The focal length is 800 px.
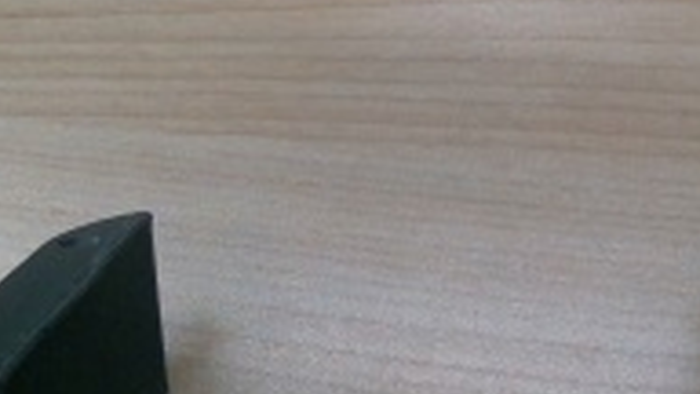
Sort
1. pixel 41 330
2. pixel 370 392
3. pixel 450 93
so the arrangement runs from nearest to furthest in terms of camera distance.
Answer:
pixel 41 330 → pixel 370 392 → pixel 450 93

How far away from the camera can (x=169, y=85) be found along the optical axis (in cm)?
12.8

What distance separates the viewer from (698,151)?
0.383 ft

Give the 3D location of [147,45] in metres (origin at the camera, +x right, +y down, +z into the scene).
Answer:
(-0.033, -0.025, 0.132)

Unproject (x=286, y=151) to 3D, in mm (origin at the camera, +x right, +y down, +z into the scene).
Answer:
(-9, -7, 121)

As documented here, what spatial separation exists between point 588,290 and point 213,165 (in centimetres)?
5.7

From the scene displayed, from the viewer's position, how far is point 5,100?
0.421 feet

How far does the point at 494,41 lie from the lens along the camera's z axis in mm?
129

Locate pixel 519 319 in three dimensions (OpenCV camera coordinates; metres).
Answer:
(0.023, 0.016, 0.105)

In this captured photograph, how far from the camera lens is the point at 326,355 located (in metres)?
0.105

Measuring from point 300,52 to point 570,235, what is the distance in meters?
0.052

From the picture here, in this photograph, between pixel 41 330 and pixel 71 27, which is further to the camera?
pixel 71 27

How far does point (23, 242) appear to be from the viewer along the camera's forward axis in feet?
0.380

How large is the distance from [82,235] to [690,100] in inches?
3.61

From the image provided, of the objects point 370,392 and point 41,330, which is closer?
point 41,330

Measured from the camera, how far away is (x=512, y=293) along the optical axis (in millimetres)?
107

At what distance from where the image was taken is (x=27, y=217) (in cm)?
11.8

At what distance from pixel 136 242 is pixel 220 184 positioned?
1.43 inches

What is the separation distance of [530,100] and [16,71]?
8.2cm

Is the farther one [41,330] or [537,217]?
[537,217]

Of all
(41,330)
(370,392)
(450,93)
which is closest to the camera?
(41,330)

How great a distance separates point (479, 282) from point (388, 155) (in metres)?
0.024

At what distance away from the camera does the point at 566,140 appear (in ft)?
0.390
